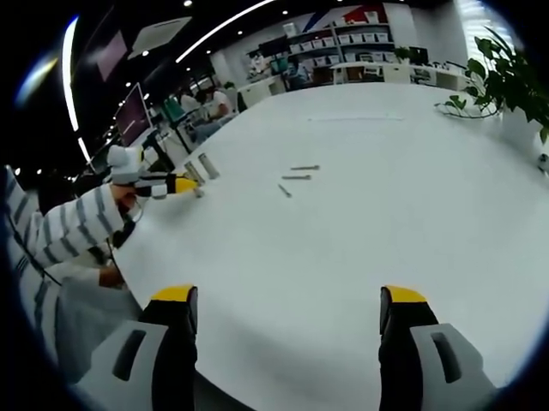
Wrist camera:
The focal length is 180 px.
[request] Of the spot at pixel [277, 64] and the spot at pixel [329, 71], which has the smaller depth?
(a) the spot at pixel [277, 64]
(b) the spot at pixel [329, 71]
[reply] a
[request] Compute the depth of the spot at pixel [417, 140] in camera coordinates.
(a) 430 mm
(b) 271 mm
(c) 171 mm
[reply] b
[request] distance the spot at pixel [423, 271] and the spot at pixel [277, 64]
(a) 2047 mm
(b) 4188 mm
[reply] b
